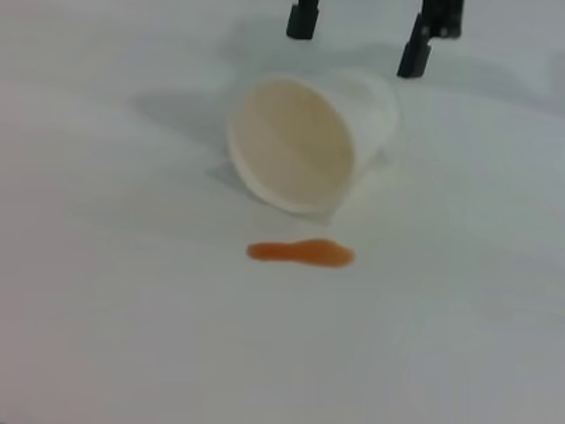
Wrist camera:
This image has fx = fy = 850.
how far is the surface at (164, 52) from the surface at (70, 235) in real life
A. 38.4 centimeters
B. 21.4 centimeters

B

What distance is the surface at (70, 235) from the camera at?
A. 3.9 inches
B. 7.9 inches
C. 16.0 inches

C

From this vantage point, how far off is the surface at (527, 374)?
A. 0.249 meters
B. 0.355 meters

B

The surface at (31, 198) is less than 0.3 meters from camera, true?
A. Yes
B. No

B

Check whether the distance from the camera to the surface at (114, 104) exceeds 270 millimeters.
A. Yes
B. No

A

